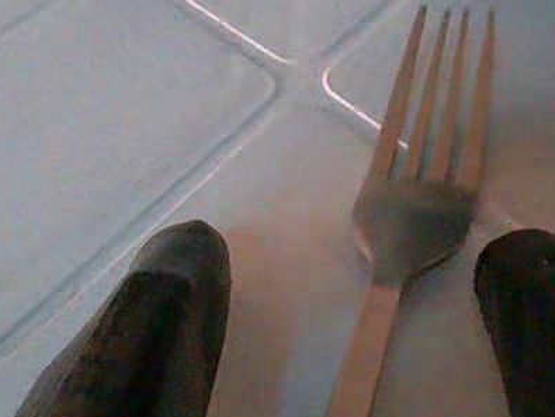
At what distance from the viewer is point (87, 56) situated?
163 millimetres

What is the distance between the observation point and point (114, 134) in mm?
141

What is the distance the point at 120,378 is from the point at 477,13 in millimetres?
122

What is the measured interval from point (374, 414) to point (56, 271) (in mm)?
70

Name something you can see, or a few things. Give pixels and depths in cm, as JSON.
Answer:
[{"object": "fork", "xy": [399, 252], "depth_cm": 11.0}]

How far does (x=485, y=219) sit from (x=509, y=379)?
39 millimetres

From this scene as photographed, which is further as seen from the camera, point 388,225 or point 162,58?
point 162,58

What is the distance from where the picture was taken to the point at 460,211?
114 millimetres

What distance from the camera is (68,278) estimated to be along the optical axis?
117 mm

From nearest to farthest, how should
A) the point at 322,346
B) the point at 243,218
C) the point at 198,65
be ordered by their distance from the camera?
the point at 322,346 → the point at 243,218 → the point at 198,65

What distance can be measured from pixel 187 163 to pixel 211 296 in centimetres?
5.0

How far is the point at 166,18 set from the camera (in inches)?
6.56

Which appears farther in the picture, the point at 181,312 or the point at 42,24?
the point at 42,24

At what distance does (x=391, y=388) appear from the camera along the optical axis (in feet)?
0.313

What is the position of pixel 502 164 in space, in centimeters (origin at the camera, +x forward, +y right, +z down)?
(11.7, 4.7, -0.9)

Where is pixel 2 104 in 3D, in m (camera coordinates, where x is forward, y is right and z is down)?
(0.157, -0.073, -0.028)

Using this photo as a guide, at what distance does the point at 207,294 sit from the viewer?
0.085 m

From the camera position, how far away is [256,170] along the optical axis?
12.5cm
